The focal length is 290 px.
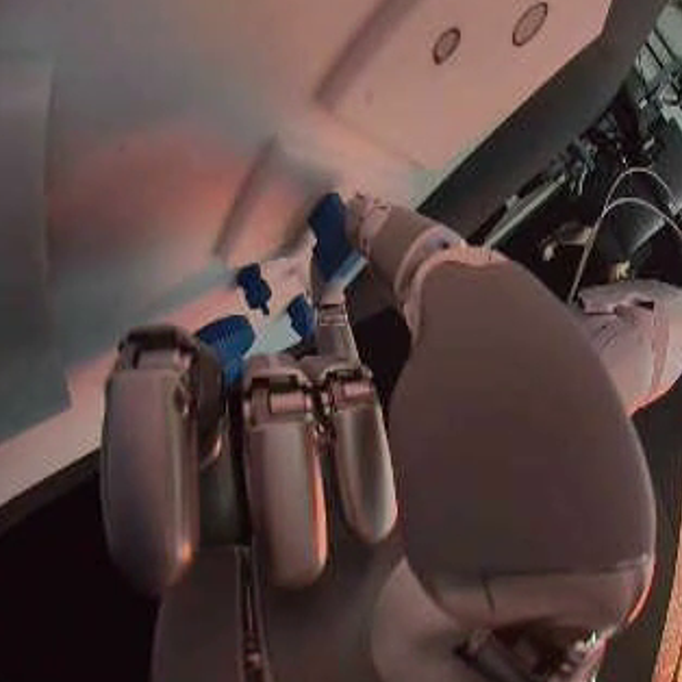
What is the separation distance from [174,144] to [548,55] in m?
0.195

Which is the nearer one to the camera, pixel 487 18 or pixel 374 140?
pixel 487 18

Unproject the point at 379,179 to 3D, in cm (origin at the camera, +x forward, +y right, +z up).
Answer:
(14.4, 1.8, 6.8)

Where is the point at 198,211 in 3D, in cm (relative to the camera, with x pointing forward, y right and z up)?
(9.3, -5.0, 3.5)

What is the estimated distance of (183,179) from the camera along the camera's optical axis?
0.078 metres

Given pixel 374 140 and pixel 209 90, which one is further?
pixel 374 140

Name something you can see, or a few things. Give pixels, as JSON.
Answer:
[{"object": "board", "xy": [107, 68]}]

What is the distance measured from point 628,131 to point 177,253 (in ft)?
2.281

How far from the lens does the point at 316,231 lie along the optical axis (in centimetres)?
12.9

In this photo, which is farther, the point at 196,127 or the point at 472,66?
the point at 472,66

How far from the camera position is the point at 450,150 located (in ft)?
0.517

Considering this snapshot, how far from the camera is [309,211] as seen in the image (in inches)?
5.11

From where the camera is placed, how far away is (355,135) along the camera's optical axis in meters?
0.106

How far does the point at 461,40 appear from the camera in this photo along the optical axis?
79mm

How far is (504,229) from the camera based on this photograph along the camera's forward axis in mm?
1314

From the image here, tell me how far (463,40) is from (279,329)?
227 mm

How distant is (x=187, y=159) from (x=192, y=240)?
3.2cm

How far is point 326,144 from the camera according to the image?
0.101 m
